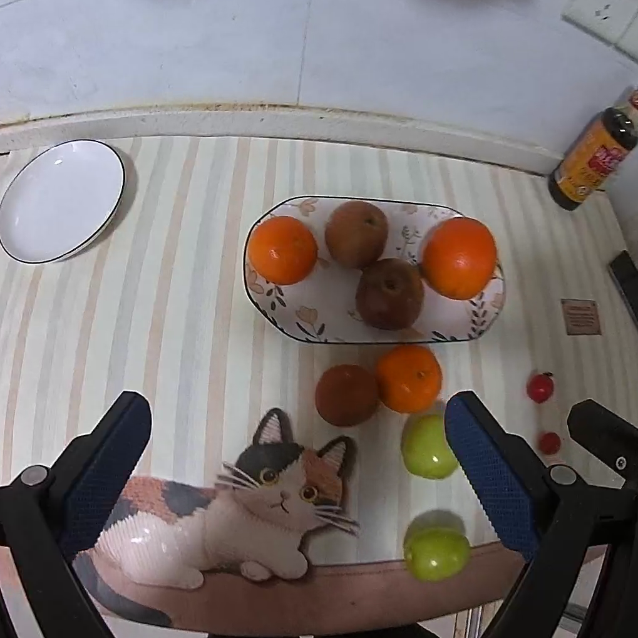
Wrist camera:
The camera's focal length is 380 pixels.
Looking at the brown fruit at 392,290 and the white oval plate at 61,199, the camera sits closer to the brown fruit.
